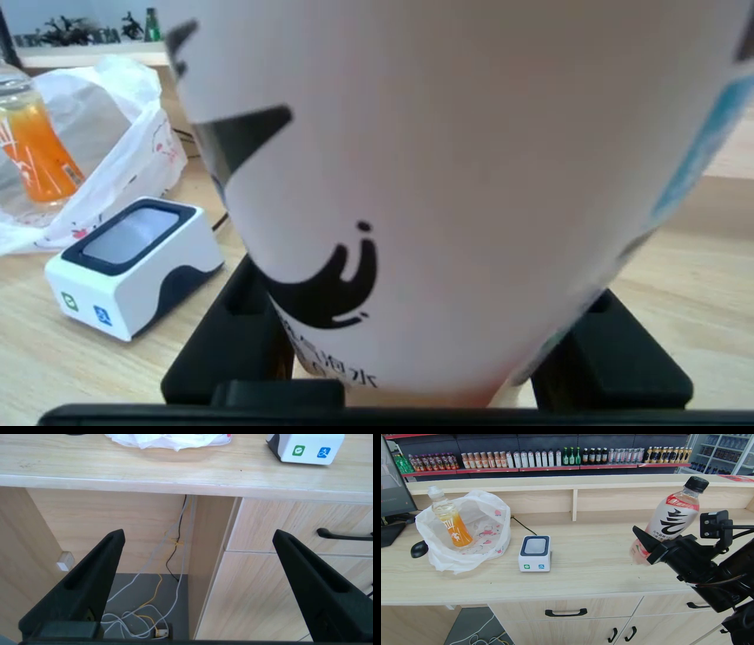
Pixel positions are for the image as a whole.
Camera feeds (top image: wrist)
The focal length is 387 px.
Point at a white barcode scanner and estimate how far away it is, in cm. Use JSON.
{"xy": [132, 267], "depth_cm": 30.3}
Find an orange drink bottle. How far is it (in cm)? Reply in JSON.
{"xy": [34, 140], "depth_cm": 49.3}
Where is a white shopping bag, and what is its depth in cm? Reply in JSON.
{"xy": [106, 130], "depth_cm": 59.5}
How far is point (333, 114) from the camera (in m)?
0.04
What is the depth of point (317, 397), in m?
0.06
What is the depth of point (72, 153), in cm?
55.9
